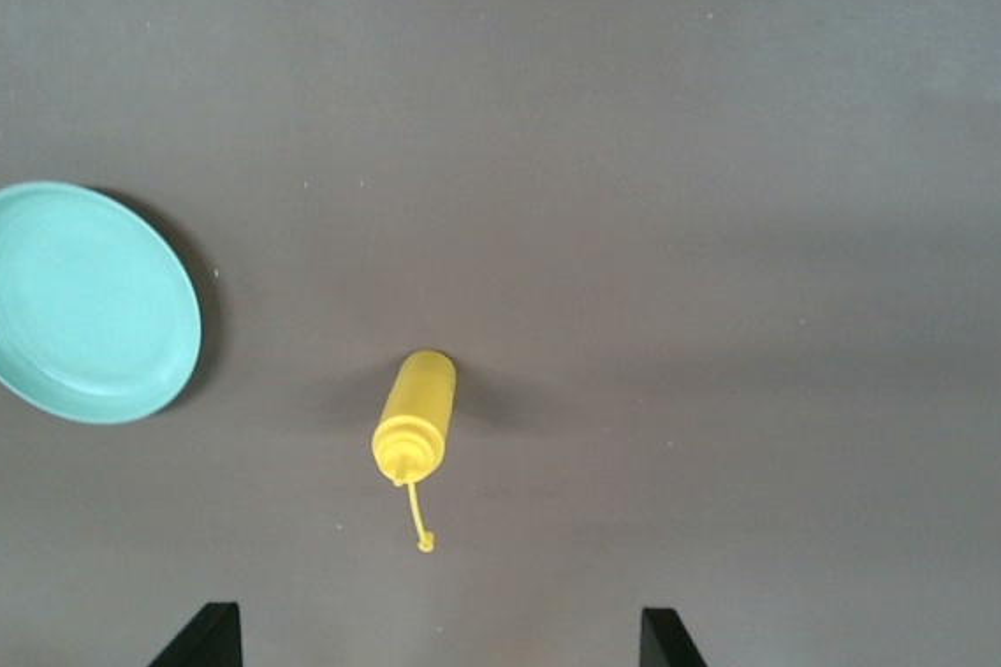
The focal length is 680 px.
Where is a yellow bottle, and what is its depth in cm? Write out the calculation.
Position in the image: (410, 433)
Opposite edges: (371, 443), (443, 453)
Span in the image = sqrt((443 - 371)**2 + (453 - 443)**2) = 73 px
Physical span ~ 4.8 cm
Distance = focal length * physical span / span in the image = 680 * 4.8 / 73 = 44.7 cm
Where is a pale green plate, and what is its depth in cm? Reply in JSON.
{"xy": [74, 301], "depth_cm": 55.5}
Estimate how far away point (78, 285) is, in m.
0.550
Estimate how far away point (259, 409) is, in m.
0.595
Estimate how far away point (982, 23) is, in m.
0.466
